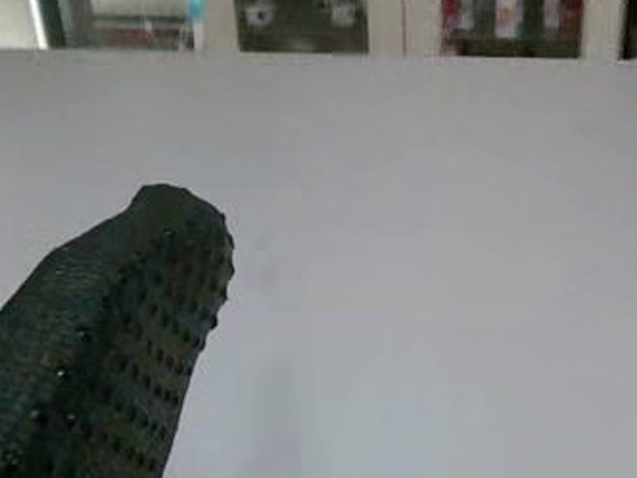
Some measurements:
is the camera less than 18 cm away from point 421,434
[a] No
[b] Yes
a
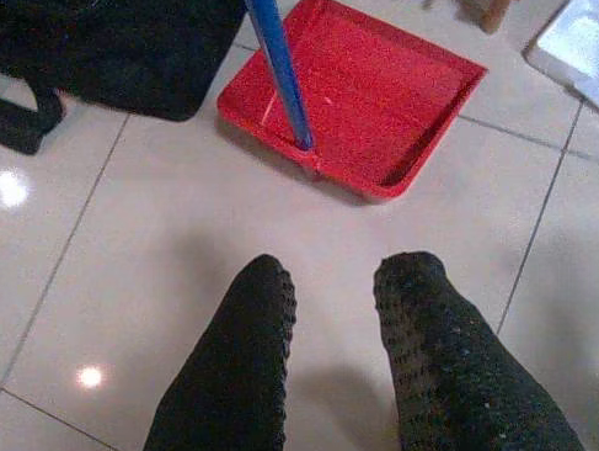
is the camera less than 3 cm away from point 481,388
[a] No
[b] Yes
a
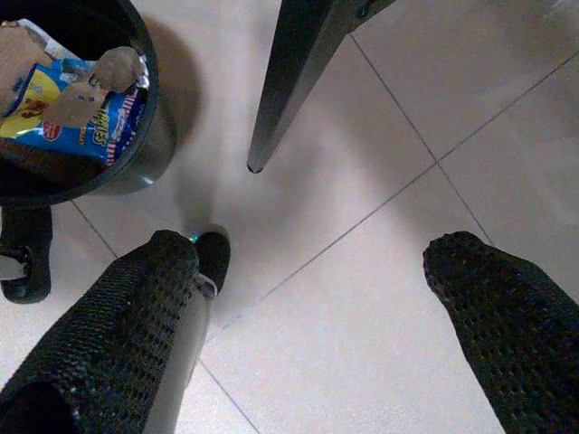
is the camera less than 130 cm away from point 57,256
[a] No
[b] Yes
b
